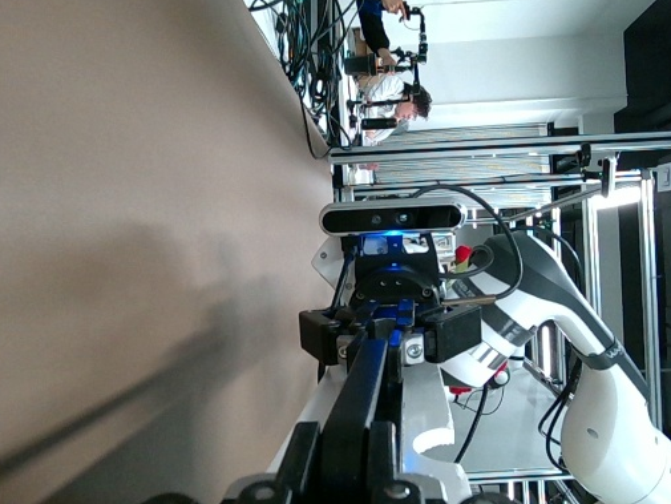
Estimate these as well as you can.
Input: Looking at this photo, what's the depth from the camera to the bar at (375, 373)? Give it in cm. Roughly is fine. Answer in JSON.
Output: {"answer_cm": 18}
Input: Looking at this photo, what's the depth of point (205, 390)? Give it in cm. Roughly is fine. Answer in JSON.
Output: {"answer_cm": 45}
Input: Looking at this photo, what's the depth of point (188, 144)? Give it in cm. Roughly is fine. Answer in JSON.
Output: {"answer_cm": 45}
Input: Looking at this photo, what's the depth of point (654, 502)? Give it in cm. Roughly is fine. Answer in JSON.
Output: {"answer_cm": 57}
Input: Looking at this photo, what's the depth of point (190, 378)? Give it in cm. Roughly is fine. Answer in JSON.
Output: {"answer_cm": 43}
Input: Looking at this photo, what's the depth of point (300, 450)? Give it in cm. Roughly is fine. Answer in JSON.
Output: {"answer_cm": 14}
